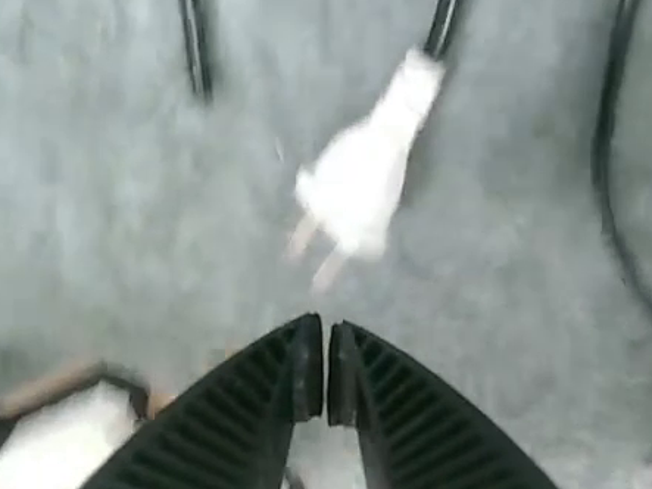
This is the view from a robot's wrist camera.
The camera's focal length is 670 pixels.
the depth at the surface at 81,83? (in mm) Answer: 157 millimetres
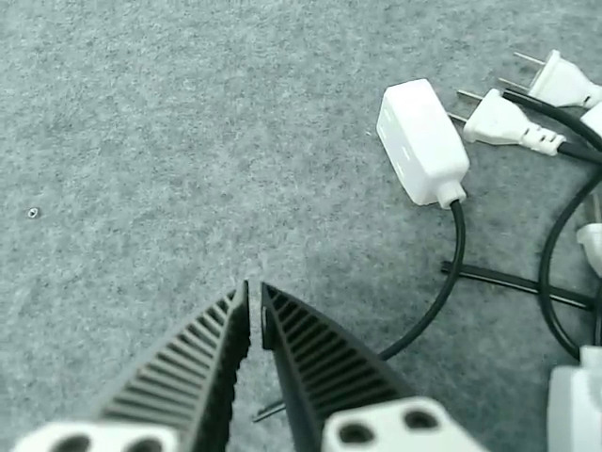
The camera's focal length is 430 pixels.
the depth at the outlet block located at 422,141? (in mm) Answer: 157 millimetres
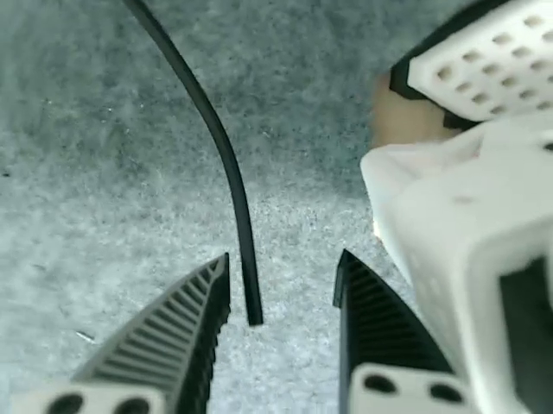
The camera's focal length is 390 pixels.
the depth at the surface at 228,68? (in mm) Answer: 142 millimetres
